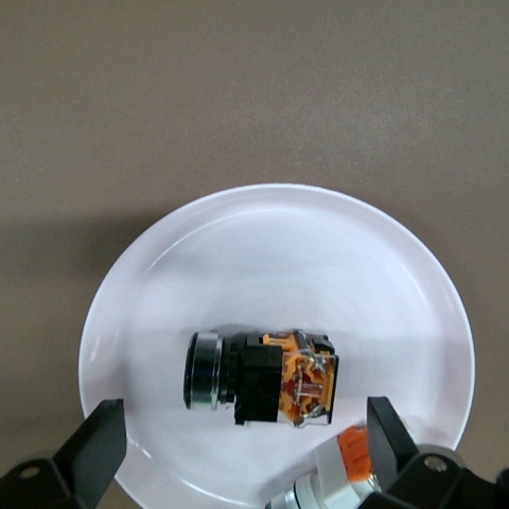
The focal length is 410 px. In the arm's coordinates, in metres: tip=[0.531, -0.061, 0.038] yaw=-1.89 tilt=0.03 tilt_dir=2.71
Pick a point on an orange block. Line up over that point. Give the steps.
Orange block: pixel (262, 378)
Where the gripper would land: (247, 389)
Gap right in the picture: about 0.006 m
Gap up in the picture: about 0.004 m
Picture right, in the arm's axes = (cos(yaw), sin(yaw)) = (cos(-1.89), sin(-1.89)) = (-0.314, -0.949)
Picture up, in the arm's axes = (-sin(yaw), cos(yaw)) = (0.949, -0.314)
Move = gap right * picture right + gap up * picture up = 0.006 * (-0.314, -0.949) + 0.004 * (0.949, -0.314) = (0.002, -0.007) m
New position = tip + move = (0.531, -0.061) + (0.002, -0.007) = (0.533, -0.068) m
Length of the move = sqrt(0.002^2 + (-0.007)^2) = 0.007 m
Lined up already (within 0.02 m)? 0.007 < 0.02, so yes
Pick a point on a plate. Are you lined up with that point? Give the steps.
Plate: pixel (281, 244)
Where the gripper would land: (247, 389)
Gap right in the picture: about 0.015 m
Gap up in the picture: about 0.060 m
Picture right, in the arm's axes = (cos(yaw), sin(yaw)) = (cos(-1.89), sin(-1.89)) = (-0.314, -0.949)
Picture up, in the arm's axes = (-sin(yaw), cos(yaw)) = (0.949, -0.314)
Move = gap right * picture right + gap up * picture up = 0.015 * (-0.314, -0.949) + 0.060 * (0.949, -0.314) = (0.052, -0.033) m
New position = tip + move = (0.531, -0.061) + (0.052, -0.033) = (0.583, -0.094) m
Length of the move = sqrt(0.052^2 + (-0.033)^2) = 0.062 m
Lined up (within 0.02 m)? 0.062 >= 0.02, so no
